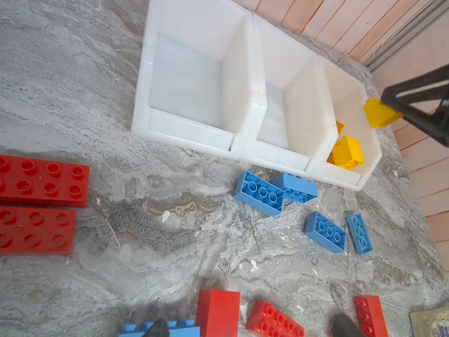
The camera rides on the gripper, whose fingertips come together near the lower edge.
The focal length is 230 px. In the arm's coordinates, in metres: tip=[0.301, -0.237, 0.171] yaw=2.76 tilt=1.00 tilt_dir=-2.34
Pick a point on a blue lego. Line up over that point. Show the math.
Blue lego: pixel (182, 336)
Where the gripper would land: (161, 319)
Offset right in the image ≈ 0.012 m
Offset up in the image ≈ -0.011 m
Image right, in the arm's axes = (cos(yaw), sin(yaw)) = (cos(2.76), sin(2.76)) = (-0.928, 0.372)
Image up, in the arm's axes = (-sin(yaw), cos(yaw)) = (-0.372, -0.928)
Move = offset right × image right + offset up × image up = 0.012 × (-0.928, 0.372) + (-0.011) × (-0.372, -0.928) = (-0.007, 0.015) m
New position = tip + move = (0.301, -0.237) + (-0.007, 0.015) = (0.294, -0.222) m
Distance to move = √((-0.007)² + 0.015²) = 0.017 m
Already lined up (within 0.02 m)? 0.017 < 0.02, so yes
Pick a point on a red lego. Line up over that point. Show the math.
Red lego: pixel (218, 314)
Where the gripper would land: (161, 319)
Offset right in the image ≈ 0.044 m
Offset up in the image ≈ 0.004 m
Image right, in the arm's axes = (cos(yaw), sin(yaw)) = (cos(2.76), sin(2.76)) = (-0.928, 0.372)
Image up, in the arm's axes = (-sin(yaw), cos(yaw)) = (-0.372, -0.928)
Move = offset right × image right + offset up × image up = 0.044 × (-0.928, 0.372) + 0.004 × (-0.372, -0.928) = (-0.042, 0.013) m
New position = tip + move = (0.301, -0.237) + (-0.042, 0.013) = (0.259, -0.224) m
Distance to move = √((-0.042)² + 0.013²) = 0.044 m
Already lined up (within 0.02 m)? 0.044 ≥ 0.02, so no
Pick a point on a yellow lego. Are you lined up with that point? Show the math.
Yellow lego: pixel (378, 113)
Where the gripper would land: (161, 319)
Offset right in the image ≈ 0.208 m
Offset up in the image ≈ 0.222 m
Image right, in the arm's axes = (cos(yaw), sin(yaw)) = (cos(2.76), sin(2.76)) = (-0.928, 0.372)
Image up, in the arm's axes = (-sin(yaw), cos(yaw)) = (-0.372, -0.928)
Move = offset right × image right + offset up × image up = 0.208 × (-0.928, 0.372) + 0.222 × (-0.372, -0.928) = (-0.276, -0.129) m
New position = tip + move = (0.301, -0.237) + (-0.276, -0.129) = (0.025, -0.366) m
Distance to move = √((-0.276)² + (-0.129)²) = 0.305 m
Lined up (within 0.02 m)? 0.305 ≥ 0.02, so no
